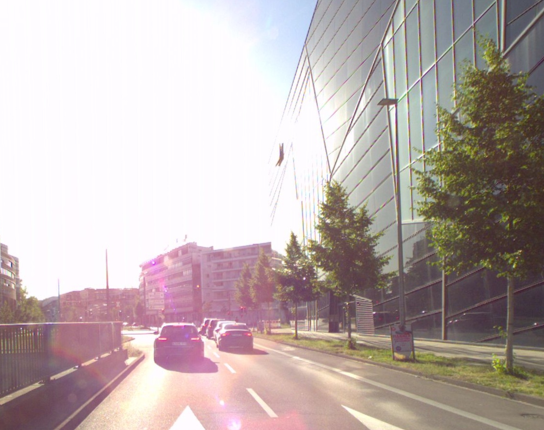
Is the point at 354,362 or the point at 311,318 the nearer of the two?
the point at 354,362

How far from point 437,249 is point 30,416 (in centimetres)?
1122

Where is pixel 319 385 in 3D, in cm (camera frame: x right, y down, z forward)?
(106, 386, 1070)

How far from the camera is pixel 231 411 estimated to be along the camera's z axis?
7.46 metres

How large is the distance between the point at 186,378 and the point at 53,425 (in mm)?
6457

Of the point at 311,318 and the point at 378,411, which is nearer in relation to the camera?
the point at 378,411

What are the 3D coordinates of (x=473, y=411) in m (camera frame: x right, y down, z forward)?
(3.28, 3.24, 8.11)

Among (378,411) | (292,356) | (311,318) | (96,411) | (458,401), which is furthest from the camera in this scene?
(311,318)

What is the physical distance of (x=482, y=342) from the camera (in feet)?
65.5

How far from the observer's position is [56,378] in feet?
24.5

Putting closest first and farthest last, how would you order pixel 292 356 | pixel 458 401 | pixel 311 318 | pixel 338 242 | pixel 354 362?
pixel 458 401
pixel 354 362
pixel 292 356
pixel 338 242
pixel 311 318

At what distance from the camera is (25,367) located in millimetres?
6111

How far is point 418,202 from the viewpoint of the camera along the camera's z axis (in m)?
12.4

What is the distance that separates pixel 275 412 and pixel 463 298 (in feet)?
51.8

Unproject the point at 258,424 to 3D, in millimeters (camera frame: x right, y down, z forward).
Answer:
(-194, 2988, 6491)

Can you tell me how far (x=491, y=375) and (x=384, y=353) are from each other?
676cm

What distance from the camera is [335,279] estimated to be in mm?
20811

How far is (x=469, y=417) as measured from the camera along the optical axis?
760 cm

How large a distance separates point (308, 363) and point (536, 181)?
849cm

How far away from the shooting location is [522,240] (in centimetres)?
1085

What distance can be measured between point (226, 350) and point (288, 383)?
12703mm

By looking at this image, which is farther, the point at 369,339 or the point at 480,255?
the point at 369,339

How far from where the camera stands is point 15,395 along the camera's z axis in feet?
18.7
